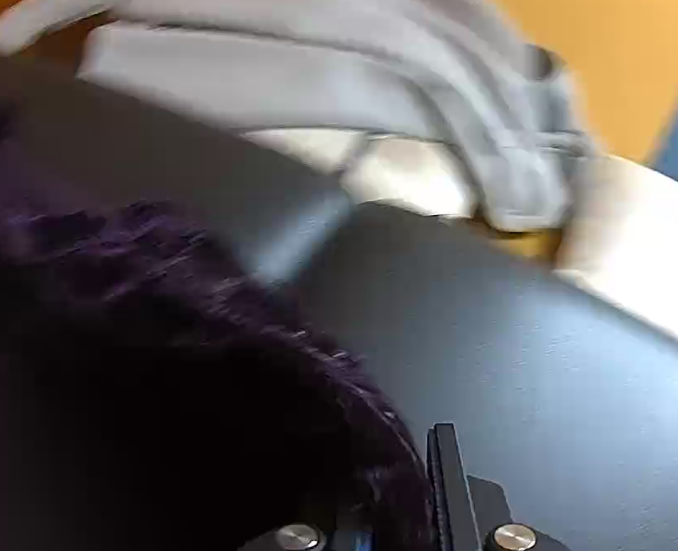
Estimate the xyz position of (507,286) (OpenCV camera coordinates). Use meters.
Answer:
(0.087, 0.005, 0.251)

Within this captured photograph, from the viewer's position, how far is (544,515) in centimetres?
16.7

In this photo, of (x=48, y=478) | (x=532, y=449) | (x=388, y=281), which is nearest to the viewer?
(x=48, y=478)

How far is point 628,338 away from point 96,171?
0.309 meters

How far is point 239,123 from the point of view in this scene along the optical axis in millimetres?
509

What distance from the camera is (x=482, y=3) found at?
580mm

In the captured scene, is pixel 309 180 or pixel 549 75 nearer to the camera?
pixel 309 180

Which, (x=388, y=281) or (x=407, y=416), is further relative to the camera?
(x=388, y=281)

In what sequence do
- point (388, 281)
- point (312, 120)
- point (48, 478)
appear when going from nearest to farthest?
1. point (48, 478)
2. point (388, 281)
3. point (312, 120)

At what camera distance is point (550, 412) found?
201 millimetres

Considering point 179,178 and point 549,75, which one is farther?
point 549,75

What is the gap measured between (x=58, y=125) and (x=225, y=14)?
0.333 metres

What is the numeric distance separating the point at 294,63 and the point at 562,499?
470 mm

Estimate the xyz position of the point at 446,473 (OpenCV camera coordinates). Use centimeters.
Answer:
(2.1, 4.1, 9.6)

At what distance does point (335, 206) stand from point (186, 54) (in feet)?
1.180

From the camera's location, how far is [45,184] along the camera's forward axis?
245mm

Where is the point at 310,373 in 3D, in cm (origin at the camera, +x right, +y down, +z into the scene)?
(-0.7, 2.5, 12.9)

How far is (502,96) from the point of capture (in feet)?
1.751

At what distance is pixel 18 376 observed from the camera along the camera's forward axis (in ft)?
0.516

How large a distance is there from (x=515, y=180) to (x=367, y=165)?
0.169 m

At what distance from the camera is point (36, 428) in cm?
14.8

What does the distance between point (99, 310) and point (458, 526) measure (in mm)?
137

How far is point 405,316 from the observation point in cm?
22.7
